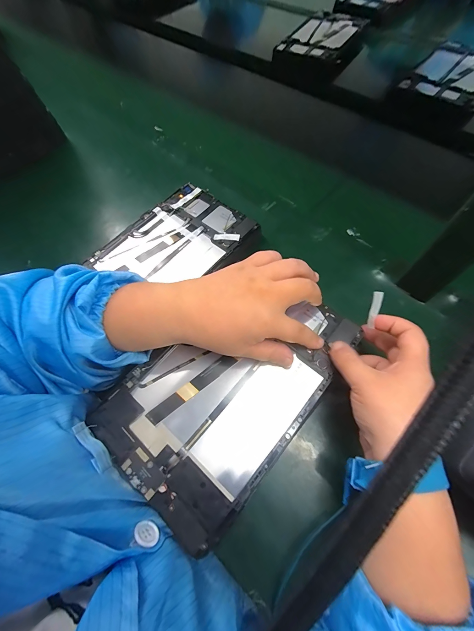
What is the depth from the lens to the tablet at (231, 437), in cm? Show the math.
Edges: (351, 321), (182, 547)
Real span parallel to the image plane ≈ 26.6 cm
Span in pixels = √((351 − 182)² + (547 − 321)²) = 282 px
Focal length ≈ 270 px
Depth = focal length × real span ÷ span in pixels = 270 × 26.6 ÷ 282 = 25.5 cm
